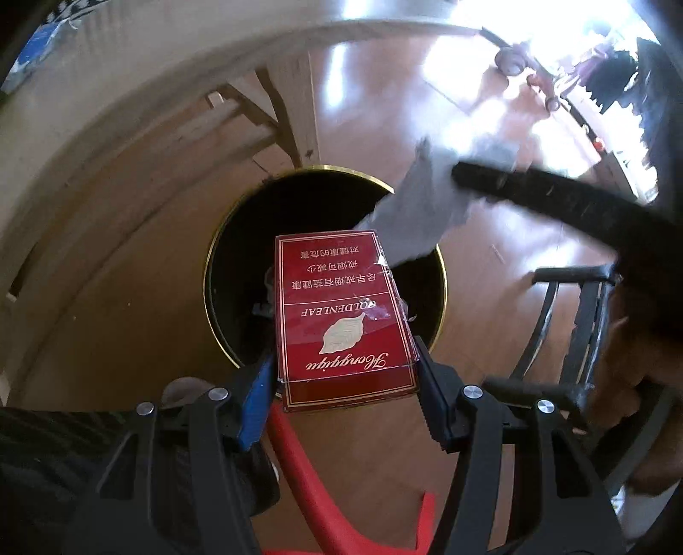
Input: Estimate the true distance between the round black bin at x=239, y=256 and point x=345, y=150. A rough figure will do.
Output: Roughly 0.50 m in a straight line.
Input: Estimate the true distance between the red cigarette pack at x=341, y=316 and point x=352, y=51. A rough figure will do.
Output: Roughly 1.25 m in a straight line.
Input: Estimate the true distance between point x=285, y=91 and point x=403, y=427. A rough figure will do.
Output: Roughly 0.60 m in a straight line.
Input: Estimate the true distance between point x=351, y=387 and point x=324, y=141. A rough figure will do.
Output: Roughly 0.69 m in a straight line.
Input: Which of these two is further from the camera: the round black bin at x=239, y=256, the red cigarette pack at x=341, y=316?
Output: The more distant is the round black bin.
